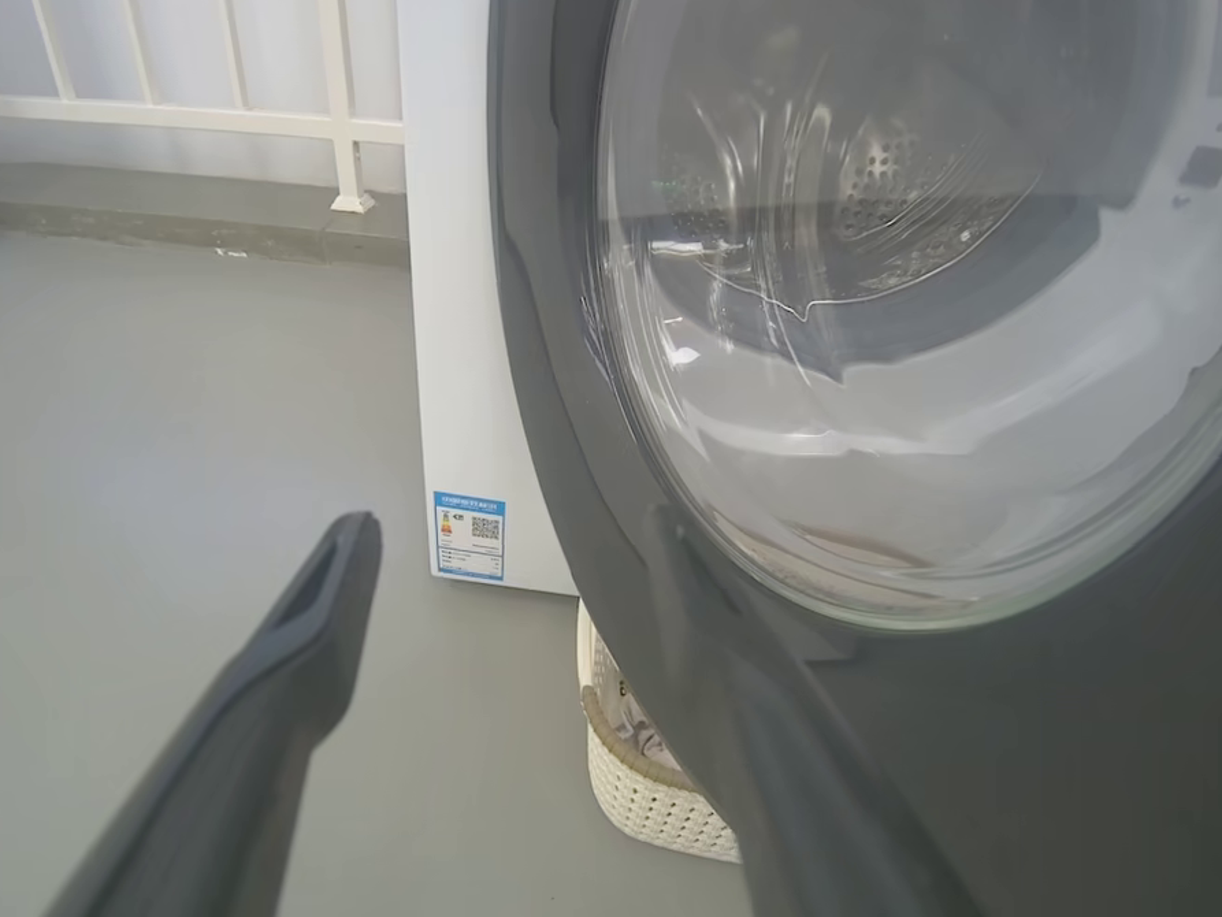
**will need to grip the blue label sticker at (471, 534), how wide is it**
Approx. 2.6 inches.

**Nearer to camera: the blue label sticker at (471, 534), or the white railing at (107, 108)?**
The blue label sticker.

